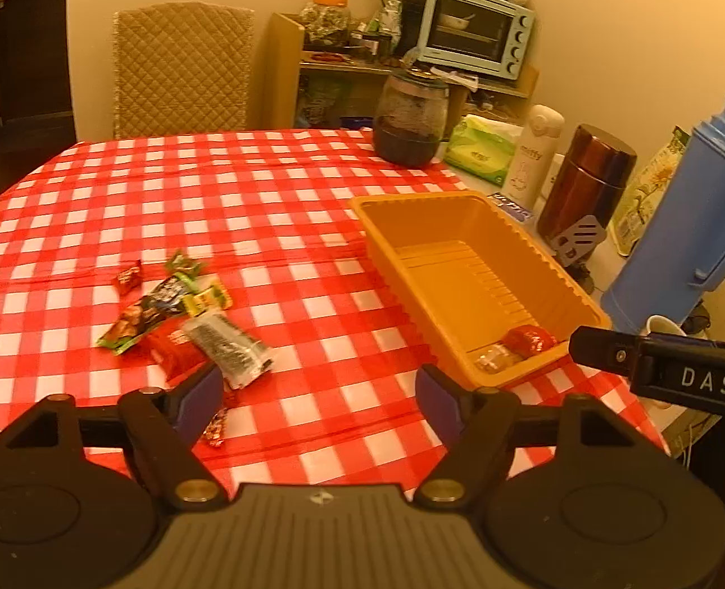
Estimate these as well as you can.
(1) How much further from the camera does pixel (534, 118) appear to be than pixel (512, 230), in cm?
Solution: 8.0 cm
(2) How do pixel (607, 58) and pixel (261, 216) compare, which is closer to the camera?
Solution: pixel (261, 216)
(3) Tell me how far into the scene pixel (135, 190) sits, measured from the camera. I need it in cm.
Solution: 51.2 cm
(4) Of pixel (593, 454) and pixel (425, 212), which one is farther from the camera?
Solution: pixel (425, 212)
